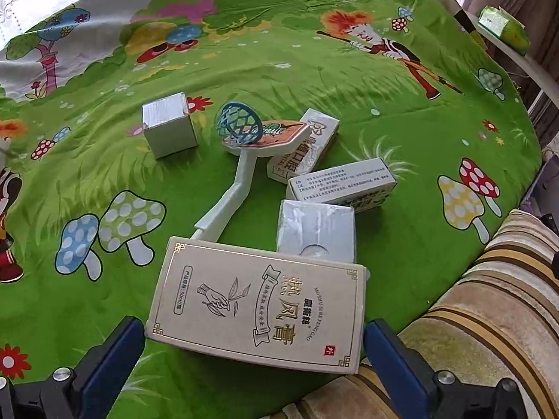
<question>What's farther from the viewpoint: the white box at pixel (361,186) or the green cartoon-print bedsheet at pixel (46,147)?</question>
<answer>The green cartoon-print bedsheet</answer>
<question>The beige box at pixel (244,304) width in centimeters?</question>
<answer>5.0 centimeters</answer>
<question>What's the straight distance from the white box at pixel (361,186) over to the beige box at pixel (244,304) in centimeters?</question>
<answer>10.4 centimeters</answer>
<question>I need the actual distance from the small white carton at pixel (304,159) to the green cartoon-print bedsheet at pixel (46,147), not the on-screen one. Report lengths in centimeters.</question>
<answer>30.4 centimeters</answer>
